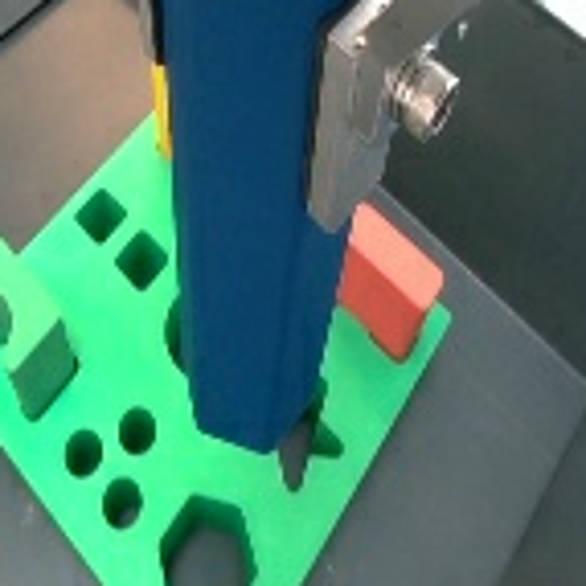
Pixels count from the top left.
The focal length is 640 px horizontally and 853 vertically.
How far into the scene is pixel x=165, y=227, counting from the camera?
about 41.8 centimetres

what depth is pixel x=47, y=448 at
about 35.5 centimetres

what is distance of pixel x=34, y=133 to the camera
about 49.2 centimetres

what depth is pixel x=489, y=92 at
about 42.7 centimetres

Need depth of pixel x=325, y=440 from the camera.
about 39.5 centimetres

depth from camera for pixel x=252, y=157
about 13.6 centimetres

